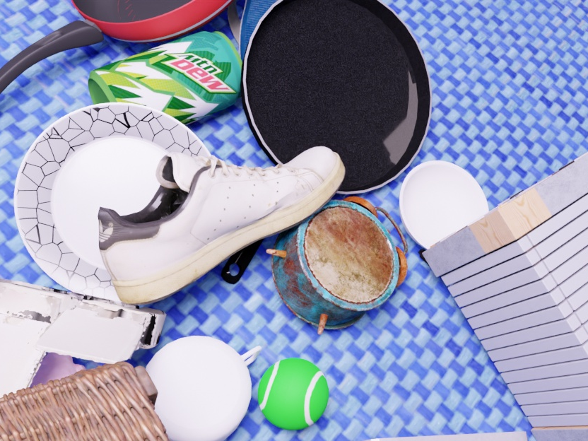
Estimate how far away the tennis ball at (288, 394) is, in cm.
59.5
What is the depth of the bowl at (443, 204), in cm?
72.7
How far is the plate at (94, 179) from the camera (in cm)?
62.1
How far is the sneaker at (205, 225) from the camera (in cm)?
58.2
